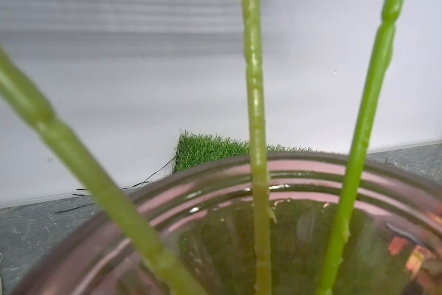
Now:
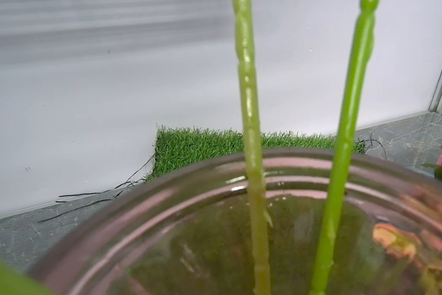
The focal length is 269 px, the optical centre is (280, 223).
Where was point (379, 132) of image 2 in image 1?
[395, 156]
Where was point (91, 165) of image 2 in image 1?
[111, 162]
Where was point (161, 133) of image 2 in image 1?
[184, 137]
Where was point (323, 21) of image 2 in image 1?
[349, 46]
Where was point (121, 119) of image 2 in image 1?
[146, 120]
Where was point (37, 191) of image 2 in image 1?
[56, 182]
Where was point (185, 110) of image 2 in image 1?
[208, 117]
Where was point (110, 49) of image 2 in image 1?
[144, 54]
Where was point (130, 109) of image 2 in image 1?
[156, 112]
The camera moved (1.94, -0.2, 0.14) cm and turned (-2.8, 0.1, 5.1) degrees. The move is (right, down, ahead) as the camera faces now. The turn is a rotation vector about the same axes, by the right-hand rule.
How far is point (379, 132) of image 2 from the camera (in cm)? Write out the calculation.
Same point in image 1: (395, 156)
Lens distortion: small, but non-square pixels can throw off triangulation
Depth by eye ≈ 53.7 cm
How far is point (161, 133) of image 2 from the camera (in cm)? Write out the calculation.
Same point in image 1: (184, 137)
Lens distortion: small, but non-square pixels can throw off triangulation
Depth by eye ≈ 43.3 cm
